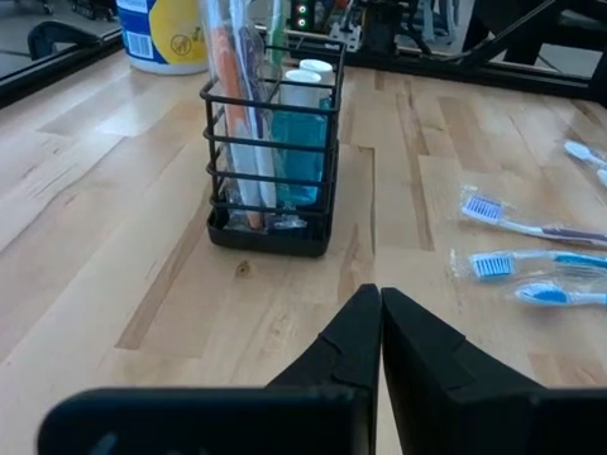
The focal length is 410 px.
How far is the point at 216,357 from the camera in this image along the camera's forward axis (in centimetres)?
21.3

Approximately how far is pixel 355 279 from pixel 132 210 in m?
0.169

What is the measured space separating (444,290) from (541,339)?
0.063 meters

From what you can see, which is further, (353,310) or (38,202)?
(38,202)

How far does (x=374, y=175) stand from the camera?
0.372m

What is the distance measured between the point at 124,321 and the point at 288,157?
0.130m

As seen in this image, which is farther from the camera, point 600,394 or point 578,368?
point 578,368

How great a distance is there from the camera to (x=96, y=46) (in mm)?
550

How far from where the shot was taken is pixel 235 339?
222 mm

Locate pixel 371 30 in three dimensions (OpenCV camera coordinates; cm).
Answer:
(10.4, -30.0, 61.8)

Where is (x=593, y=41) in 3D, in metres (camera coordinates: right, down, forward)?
(0.696, -0.449, 0.916)

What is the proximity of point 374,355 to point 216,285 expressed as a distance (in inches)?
7.71

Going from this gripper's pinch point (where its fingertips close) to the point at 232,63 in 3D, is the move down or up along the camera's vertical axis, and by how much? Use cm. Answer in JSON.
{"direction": "up", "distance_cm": 10.9}

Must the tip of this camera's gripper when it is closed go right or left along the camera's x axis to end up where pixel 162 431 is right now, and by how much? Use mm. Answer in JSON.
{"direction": "left", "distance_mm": 33}

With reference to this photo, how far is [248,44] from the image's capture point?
0.740 ft

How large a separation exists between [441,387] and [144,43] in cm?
55.9

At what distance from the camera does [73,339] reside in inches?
8.53

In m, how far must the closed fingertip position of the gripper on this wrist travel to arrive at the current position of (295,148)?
0.141

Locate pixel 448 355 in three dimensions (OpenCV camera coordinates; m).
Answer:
(0.024, 0.021, 0.065)

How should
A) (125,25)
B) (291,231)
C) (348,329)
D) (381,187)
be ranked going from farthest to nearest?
1. (125,25)
2. (381,187)
3. (291,231)
4. (348,329)

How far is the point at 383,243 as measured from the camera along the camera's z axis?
294mm

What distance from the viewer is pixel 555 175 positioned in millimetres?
397

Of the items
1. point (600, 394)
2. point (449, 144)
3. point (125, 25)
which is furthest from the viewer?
point (125, 25)

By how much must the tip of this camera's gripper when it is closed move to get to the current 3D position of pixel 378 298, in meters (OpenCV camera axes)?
(-0.003, -0.003, -0.014)

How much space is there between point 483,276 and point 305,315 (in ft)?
0.408

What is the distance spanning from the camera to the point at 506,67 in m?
0.647

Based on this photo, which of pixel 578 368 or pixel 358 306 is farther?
pixel 578 368
